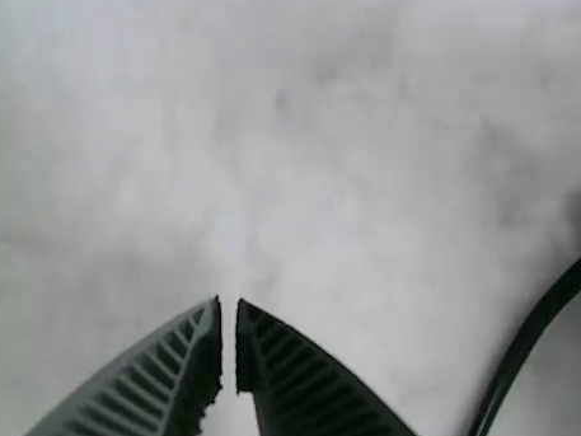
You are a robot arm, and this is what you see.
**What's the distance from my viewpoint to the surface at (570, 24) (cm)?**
15.3 cm

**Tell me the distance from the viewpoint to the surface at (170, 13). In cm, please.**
16.9 cm

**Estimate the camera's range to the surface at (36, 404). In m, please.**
0.166 m

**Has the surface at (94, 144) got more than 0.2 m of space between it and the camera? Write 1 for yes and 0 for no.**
0

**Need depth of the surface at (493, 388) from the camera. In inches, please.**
5.9 in

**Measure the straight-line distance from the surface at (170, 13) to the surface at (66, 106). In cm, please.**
4.2 cm

